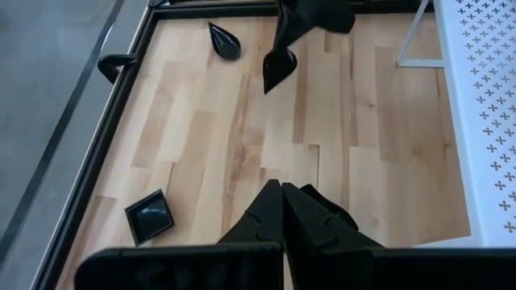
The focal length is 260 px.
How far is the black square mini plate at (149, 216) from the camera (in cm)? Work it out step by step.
Real size ≈ 6.0 cm
Opposite edges: (130, 228), (168, 206)
Size in the image = √((168 - 130)² + (228 - 206)²) = 44 px
Depth = focal length · real size / size in the image = 260 · 6.0 / 44 = 35.5 cm
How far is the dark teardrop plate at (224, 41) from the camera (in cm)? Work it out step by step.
Real size ≈ 6.9 cm
Opposite edges: (210, 35), (239, 54)
Size in the image = √((239 - 210)² + (54 - 35)²) = 35 px
Depth = focal length · real size / size in the image = 260 · 6.9 / 35 = 51.3 cm
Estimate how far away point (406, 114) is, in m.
0.40
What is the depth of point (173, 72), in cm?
50.3
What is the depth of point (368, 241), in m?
0.06
